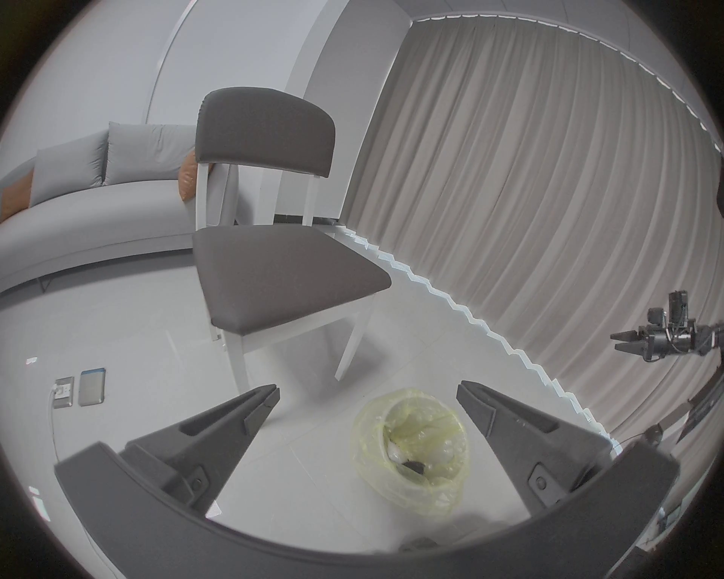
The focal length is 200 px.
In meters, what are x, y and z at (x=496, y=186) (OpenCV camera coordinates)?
(0.980, -0.768, 1.156)

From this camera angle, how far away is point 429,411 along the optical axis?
0.441 metres

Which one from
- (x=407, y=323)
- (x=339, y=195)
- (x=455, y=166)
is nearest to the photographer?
(x=407, y=323)

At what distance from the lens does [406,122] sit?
4.916 ft

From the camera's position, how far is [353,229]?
7.176ft

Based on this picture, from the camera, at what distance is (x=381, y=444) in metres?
0.316

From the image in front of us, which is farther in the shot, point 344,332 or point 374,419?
point 344,332

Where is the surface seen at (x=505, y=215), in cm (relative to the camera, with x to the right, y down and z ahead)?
(99.2, -52.9, 113.1)

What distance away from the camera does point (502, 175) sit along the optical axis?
1.110 meters

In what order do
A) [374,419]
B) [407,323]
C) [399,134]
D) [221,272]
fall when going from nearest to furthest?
[221,272] < [374,419] < [407,323] < [399,134]

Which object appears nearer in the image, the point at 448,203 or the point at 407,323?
the point at 407,323

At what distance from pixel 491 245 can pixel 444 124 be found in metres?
1.154

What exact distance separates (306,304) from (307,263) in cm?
12.2

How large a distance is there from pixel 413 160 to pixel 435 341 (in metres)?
1.594

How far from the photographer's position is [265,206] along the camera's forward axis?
1019mm

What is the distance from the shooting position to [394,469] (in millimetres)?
283

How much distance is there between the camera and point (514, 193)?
1053mm

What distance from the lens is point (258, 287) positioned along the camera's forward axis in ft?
0.900

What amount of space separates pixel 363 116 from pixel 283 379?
2.434 metres

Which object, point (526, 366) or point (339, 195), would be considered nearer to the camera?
point (526, 366)

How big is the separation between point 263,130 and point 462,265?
5.048 ft

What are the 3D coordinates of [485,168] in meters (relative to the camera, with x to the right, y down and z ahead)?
(0.917, -0.923, 1.175)

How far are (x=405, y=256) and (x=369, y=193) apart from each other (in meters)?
0.786
